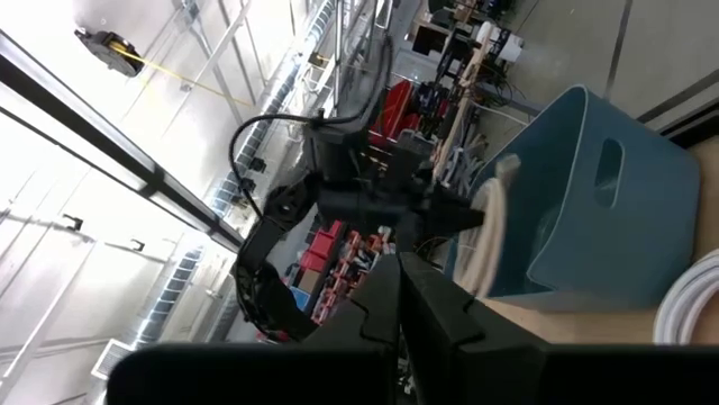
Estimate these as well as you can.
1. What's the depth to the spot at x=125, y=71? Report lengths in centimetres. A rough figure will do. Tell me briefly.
Looking through the camera, the spot at x=125, y=71 is about 235 centimetres away.
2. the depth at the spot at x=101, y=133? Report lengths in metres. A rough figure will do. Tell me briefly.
Relative to the camera, the spot at x=101, y=133 sits at a depth of 1.68 metres.
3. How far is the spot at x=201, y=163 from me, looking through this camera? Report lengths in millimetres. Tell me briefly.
The range from the camera to the spot at x=201, y=163 is 3816 millimetres.
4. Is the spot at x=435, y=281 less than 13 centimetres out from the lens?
Yes
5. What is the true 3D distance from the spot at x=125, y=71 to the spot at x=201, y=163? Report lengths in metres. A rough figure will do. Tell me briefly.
The spot at x=125, y=71 and the spot at x=201, y=163 are 1.53 metres apart.
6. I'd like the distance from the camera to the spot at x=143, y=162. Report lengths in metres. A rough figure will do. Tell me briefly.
The estimated depth of the spot at x=143, y=162 from the camera is 2.07 metres.
